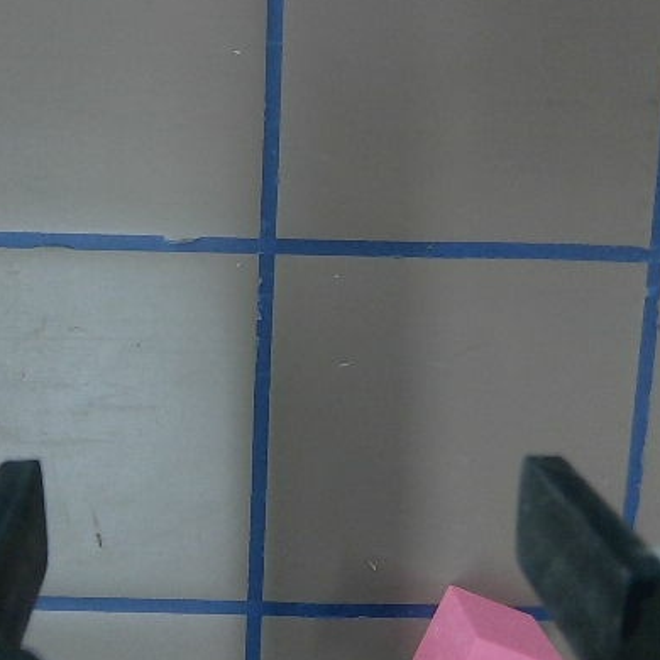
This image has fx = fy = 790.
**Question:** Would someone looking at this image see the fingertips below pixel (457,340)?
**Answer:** yes

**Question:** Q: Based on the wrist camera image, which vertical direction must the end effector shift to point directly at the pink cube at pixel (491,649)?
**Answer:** down

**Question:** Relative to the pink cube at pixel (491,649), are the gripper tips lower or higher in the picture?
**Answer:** higher

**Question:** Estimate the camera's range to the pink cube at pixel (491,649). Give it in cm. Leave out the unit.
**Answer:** 44.9

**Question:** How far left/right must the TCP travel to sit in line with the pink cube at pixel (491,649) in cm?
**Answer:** 13.5 to the right

